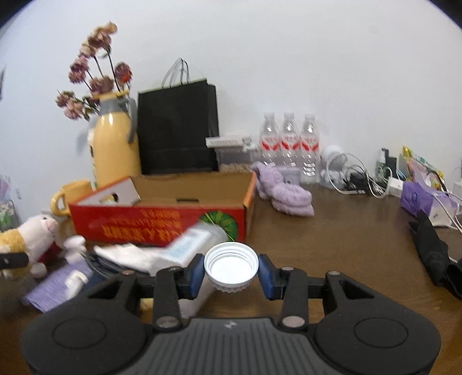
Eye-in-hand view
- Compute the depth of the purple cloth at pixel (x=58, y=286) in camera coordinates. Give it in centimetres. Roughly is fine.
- Maybe 18 cm.
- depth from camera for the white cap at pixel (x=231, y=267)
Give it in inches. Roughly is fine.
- 5 in.
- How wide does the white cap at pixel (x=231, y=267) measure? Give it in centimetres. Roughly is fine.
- About 3 cm.
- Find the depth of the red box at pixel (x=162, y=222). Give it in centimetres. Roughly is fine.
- Estimated at 29 cm.
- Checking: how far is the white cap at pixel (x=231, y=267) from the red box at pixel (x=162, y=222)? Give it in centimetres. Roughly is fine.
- Estimated: 19 cm.
